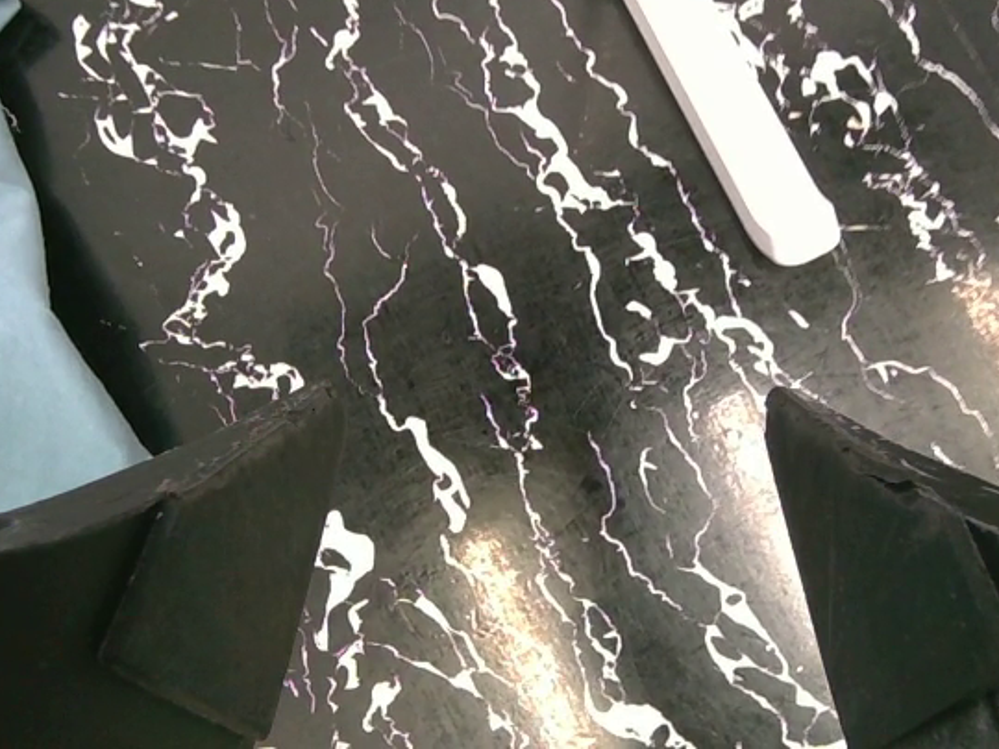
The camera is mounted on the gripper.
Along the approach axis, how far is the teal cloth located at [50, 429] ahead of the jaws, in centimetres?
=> 6.8cm
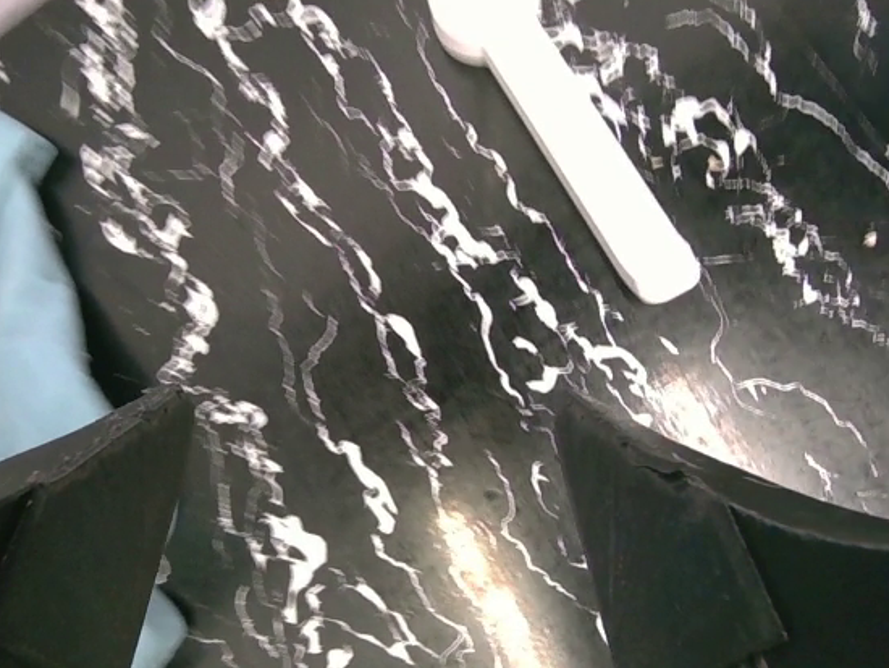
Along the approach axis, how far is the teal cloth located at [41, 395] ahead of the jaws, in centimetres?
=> 11.6cm
